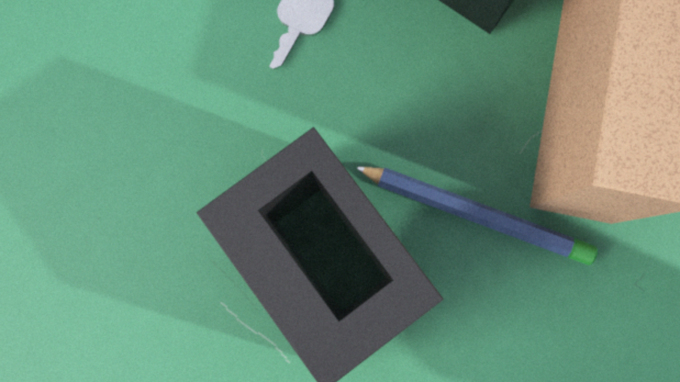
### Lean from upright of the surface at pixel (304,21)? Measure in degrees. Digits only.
90

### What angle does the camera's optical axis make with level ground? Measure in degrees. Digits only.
84

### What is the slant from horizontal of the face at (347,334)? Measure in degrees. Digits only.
0

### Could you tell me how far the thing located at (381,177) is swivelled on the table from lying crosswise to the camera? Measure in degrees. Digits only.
21

